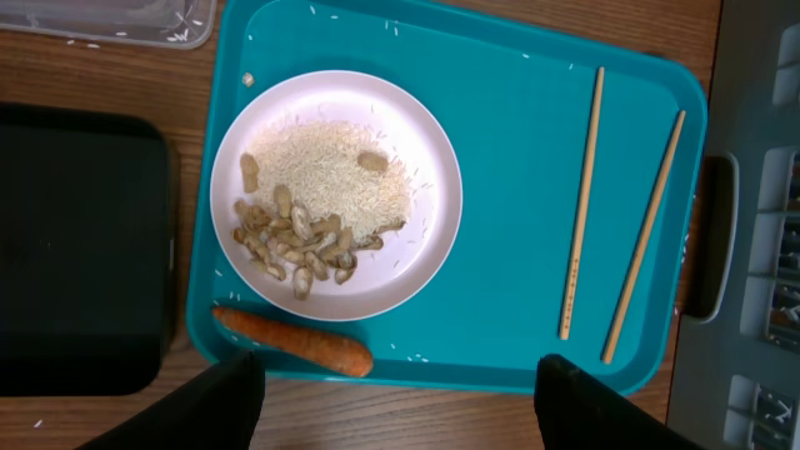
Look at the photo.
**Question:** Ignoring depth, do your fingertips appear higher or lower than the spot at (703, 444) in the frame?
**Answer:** Higher

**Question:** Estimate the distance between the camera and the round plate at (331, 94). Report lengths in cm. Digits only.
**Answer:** 30.4

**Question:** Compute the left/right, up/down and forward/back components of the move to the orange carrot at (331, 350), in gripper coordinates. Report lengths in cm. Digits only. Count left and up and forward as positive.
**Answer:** [5.1, -14.5, 16.1]

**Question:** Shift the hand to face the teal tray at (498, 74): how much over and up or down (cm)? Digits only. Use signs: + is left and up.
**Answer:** [-8.0, 3.7]

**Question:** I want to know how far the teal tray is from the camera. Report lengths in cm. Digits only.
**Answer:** 33.6

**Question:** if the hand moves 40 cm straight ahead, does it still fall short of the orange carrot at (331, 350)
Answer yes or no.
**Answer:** No

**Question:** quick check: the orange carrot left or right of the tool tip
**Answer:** left

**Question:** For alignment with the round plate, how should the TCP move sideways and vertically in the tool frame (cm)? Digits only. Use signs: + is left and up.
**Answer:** [5.2, 2.7]

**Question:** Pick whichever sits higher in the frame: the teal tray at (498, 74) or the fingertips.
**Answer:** The teal tray at (498, 74)

